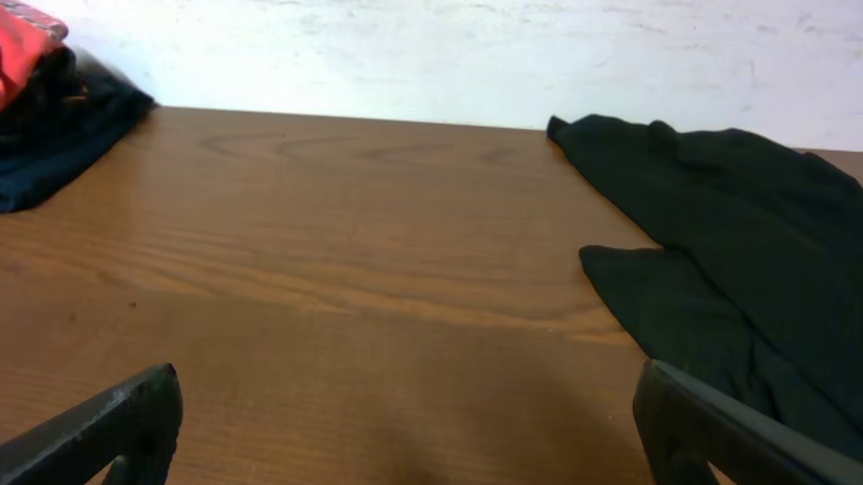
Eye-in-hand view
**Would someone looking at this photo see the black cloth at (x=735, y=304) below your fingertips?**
No.

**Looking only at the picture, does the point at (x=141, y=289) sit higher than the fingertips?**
Yes.

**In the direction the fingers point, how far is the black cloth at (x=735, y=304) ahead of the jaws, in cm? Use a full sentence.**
In the pointing direction, the distance still to close between the jaws and the black cloth at (x=735, y=304) is 20.3 centimetres.

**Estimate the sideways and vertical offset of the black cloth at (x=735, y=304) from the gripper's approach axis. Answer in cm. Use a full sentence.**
To center the black cloth at (x=735, y=304) on the tool axis, the gripper moves 23.4 centimetres to the right and 11.0 centimetres down.

